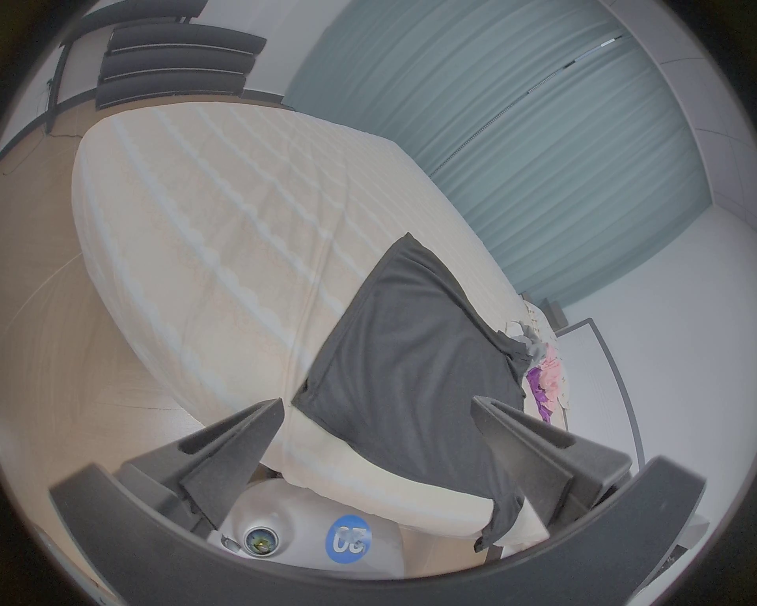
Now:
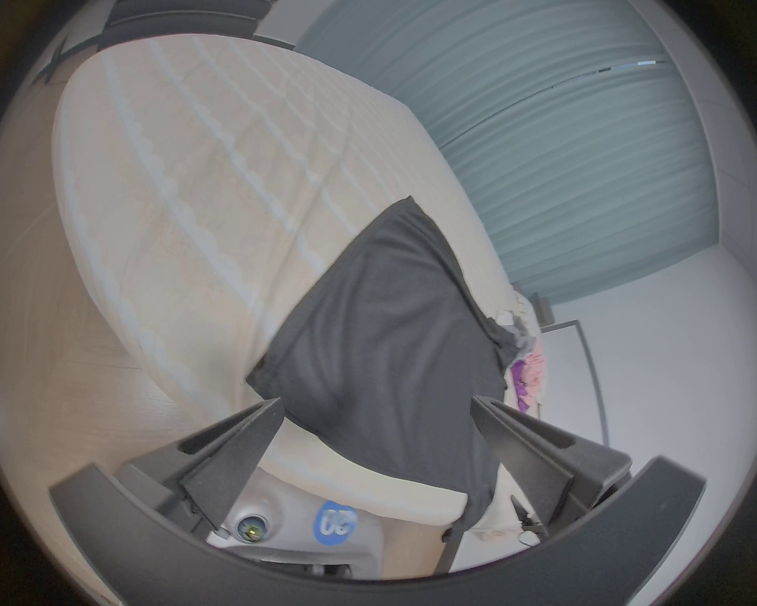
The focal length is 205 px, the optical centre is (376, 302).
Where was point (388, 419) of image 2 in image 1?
[408, 430]
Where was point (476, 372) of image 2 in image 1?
[490, 384]
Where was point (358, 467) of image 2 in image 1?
[386, 473]
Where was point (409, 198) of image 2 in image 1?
[408, 235]
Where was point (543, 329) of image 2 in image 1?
[557, 333]
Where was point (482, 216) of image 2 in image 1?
[481, 233]
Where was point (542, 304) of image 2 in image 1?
[553, 308]
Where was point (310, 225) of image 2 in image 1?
[327, 275]
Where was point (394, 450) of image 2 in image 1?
[417, 457]
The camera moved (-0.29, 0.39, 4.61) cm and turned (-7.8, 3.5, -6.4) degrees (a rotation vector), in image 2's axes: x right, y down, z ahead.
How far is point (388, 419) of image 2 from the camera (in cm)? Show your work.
In image 1: (408, 430)
Lens distortion: too large to triangulate
Estimated depth ≈ 18.9 cm
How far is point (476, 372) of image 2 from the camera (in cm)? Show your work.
In image 1: (490, 384)
Lens distortion: too large to triangulate
Estimated depth ≈ 39.4 cm
